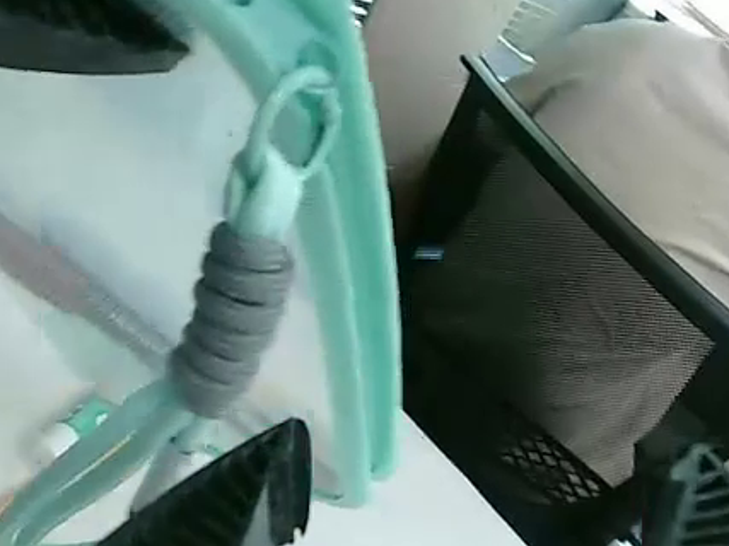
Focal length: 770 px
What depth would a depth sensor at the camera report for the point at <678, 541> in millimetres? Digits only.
105
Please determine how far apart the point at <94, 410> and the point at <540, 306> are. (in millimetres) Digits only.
549
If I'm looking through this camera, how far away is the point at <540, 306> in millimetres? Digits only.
883
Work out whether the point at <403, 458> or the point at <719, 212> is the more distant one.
point at <719, 212>
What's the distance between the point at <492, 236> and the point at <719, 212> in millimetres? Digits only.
241
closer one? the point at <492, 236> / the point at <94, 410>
point at <94, 410>
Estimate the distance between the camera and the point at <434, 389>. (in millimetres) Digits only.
969
